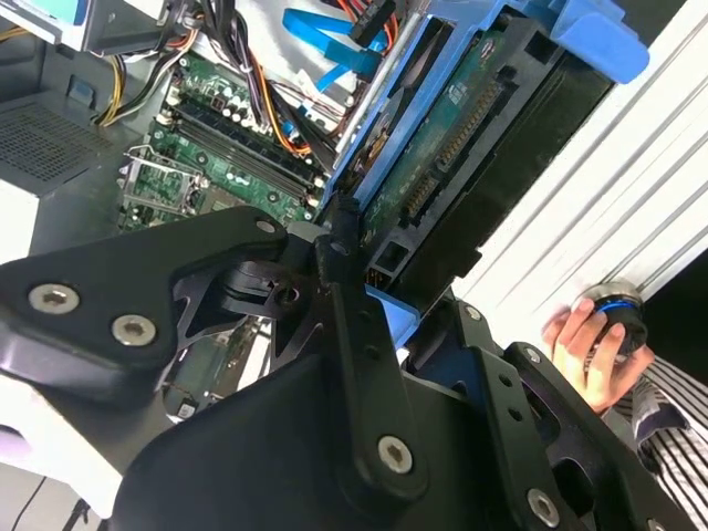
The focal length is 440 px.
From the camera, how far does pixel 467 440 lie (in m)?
0.085

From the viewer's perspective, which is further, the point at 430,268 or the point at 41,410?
the point at 430,268

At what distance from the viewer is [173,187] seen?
0.430 metres

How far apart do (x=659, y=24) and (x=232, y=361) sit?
17.06 inches

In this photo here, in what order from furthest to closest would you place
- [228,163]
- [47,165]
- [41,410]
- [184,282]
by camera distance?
[228,163] > [47,165] > [184,282] > [41,410]

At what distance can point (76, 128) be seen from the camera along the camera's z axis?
1.217 feet

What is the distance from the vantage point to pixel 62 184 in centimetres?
30.9

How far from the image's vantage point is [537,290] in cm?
49.1

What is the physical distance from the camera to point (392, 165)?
140mm

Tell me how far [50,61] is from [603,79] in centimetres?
45.7

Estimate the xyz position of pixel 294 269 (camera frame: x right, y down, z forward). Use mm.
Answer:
(-15, 2, 116)

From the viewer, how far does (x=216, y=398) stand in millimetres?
412

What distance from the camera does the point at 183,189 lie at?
42.6 centimetres

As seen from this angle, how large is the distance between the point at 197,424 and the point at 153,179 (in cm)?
41.5

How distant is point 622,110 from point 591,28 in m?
0.367

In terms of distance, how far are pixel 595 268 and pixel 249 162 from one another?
37.7cm

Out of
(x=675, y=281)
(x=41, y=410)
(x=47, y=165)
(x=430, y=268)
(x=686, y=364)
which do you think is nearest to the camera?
(x=41, y=410)

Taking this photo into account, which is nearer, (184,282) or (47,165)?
(184,282)

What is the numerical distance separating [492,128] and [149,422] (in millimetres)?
93

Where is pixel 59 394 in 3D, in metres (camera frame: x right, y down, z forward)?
(-0.044, 0.020, 0.065)

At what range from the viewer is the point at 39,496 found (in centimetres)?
130.0

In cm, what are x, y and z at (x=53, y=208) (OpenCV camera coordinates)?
(-21.5, -3.9, 31.2)

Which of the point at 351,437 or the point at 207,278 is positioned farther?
the point at 207,278
